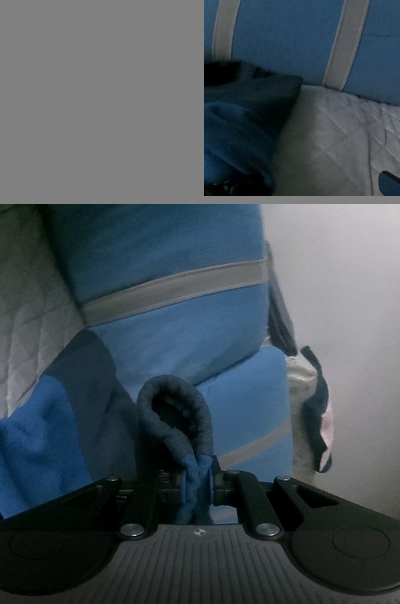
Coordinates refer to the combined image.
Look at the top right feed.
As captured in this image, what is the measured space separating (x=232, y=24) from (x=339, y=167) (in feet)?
0.941

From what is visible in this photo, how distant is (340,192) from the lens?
18.7cm

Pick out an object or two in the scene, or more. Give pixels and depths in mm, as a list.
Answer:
- striped pillows [295, 17]: 293 mm
- grey quilted cover [346, 132]: 255 mm

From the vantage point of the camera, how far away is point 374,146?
249 millimetres

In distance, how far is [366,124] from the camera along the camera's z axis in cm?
28.1

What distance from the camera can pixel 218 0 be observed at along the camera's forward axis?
0.290 metres

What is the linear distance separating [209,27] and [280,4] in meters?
0.136

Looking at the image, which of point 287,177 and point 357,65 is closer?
point 287,177

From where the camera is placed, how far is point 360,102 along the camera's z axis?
1.081 feet

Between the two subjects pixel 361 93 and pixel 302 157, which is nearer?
pixel 302 157

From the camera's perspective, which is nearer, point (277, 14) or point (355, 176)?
point (355, 176)

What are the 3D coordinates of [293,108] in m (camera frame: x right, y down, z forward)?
(-0.013, 0.015, 0.271)

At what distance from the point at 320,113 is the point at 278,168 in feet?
0.354

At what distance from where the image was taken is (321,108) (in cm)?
28.2

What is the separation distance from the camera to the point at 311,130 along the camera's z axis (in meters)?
0.248

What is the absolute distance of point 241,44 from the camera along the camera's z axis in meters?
0.316

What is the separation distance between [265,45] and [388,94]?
0.792ft

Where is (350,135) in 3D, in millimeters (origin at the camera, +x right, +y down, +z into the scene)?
(67, 51, 253)
